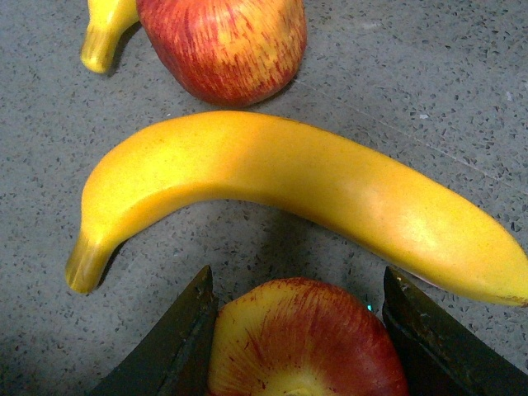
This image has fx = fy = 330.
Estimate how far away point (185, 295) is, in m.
0.078
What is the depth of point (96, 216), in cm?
14.5
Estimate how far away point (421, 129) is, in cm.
15.7
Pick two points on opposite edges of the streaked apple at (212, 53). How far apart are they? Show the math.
Actual span ≈ 6.4 cm
Opposite edges: (157, 53), (303, 53)
Span in the image = 303 − 157 = 146 px
